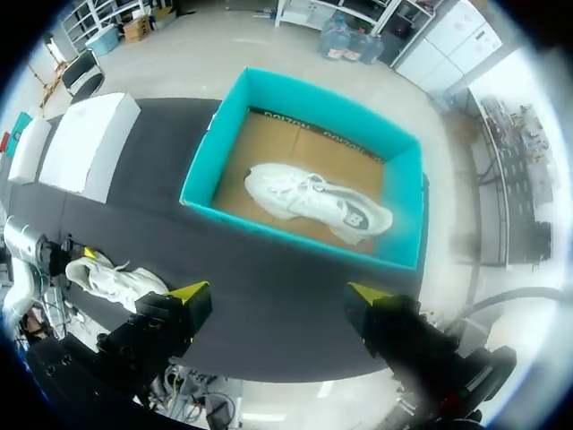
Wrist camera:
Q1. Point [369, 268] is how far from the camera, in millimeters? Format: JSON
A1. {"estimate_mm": 421}

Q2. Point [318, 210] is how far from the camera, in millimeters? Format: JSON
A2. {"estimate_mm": 326}

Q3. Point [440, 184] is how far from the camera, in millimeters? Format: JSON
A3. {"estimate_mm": 1447}

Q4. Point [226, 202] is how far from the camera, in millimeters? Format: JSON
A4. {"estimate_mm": 384}

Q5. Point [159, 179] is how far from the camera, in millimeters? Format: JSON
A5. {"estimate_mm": 374}

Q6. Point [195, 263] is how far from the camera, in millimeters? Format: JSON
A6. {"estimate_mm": 367}

